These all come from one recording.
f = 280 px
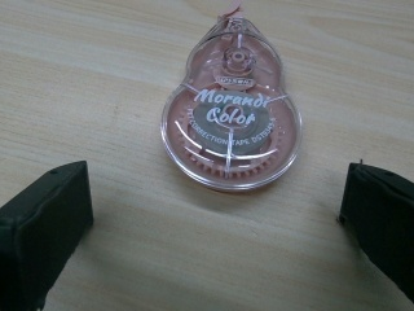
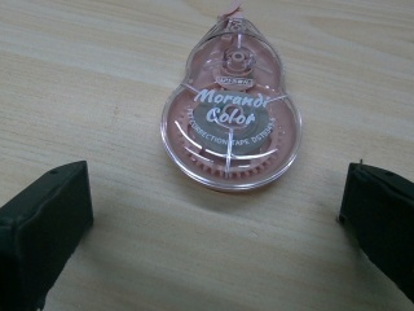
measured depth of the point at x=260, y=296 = 92 millimetres
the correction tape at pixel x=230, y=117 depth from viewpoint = 103 millimetres
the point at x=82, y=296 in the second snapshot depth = 89 millimetres
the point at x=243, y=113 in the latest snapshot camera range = 104 millimetres
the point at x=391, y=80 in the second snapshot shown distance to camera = 139 millimetres
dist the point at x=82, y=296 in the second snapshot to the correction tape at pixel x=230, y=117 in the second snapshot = 79 millimetres
